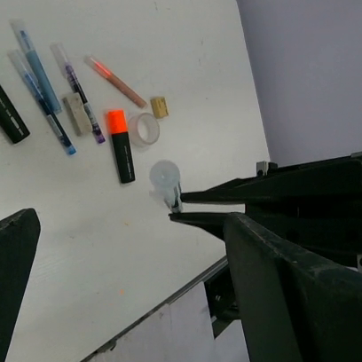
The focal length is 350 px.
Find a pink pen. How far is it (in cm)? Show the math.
Location: (115, 82)
Endpoints: (86, 57), (146, 107)
Size in the image = sqrt((146 - 86)^2 + (107 - 57)^2) = 78 px
Physical size ≈ 11.8 cm
Distance = focal length * physical size / size in the image = 350 * 11.8 / 78 = 52.9 cm
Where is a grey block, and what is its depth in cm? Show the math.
Location: (76, 116)
Endpoints: (68, 93), (85, 134)
Size in the image = sqrt((85 - 68)^2 + (134 - 93)^2) = 44 px
Physical size ≈ 5.7 cm
Distance = focal length * physical size / size in the image = 350 * 5.7 / 44 = 45.3 cm
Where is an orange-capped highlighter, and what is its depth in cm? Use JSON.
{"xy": [121, 144], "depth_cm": 50.0}
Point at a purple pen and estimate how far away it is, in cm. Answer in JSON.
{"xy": [74, 79], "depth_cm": 46.3}
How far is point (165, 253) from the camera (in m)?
0.562
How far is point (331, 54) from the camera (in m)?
0.712
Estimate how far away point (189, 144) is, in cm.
62.1
